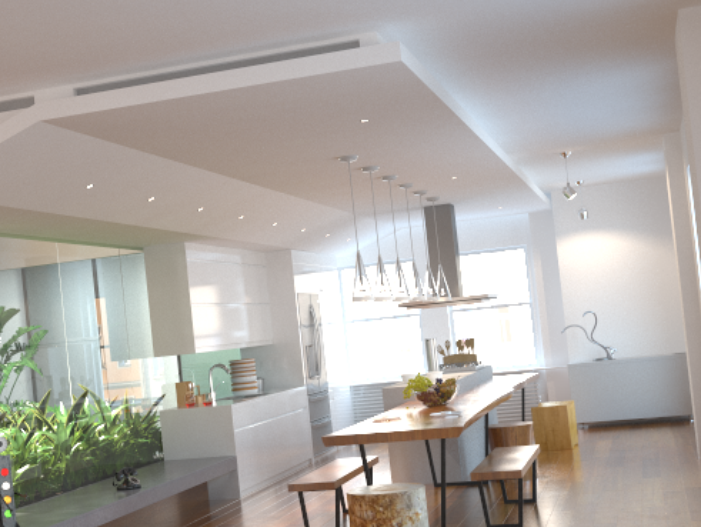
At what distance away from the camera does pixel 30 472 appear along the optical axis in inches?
339

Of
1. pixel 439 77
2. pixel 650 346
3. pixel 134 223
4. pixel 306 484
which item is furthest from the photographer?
pixel 650 346

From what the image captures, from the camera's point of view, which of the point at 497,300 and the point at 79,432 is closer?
the point at 79,432

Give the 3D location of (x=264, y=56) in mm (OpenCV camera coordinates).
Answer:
(-409, -983, 6032)

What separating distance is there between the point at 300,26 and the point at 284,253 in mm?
7879

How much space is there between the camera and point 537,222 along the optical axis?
50.4 feet

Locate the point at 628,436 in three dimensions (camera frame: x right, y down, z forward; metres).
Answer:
(2.80, 1.75, 13.11)

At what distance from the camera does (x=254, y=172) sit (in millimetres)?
8912

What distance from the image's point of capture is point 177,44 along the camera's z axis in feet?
18.6

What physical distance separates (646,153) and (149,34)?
7578 mm

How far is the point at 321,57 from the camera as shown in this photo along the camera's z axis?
5803mm

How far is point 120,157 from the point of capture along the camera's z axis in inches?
289

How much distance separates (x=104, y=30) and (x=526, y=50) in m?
2.43

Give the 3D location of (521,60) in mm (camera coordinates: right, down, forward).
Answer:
(916, -1093, 6993)

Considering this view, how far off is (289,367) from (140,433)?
3015mm

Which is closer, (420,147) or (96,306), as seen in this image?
(420,147)

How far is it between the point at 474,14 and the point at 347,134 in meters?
2.01

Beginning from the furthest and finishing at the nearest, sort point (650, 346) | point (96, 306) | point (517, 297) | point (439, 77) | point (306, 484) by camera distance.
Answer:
point (517, 297) → point (650, 346) → point (96, 306) → point (306, 484) → point (439, 77)

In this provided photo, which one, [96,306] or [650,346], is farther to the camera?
[650,346]

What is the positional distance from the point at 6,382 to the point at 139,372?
237cm

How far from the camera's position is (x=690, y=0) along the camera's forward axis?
6.05 metres

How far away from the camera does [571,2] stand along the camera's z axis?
580cm

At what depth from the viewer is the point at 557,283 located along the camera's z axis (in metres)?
15.3
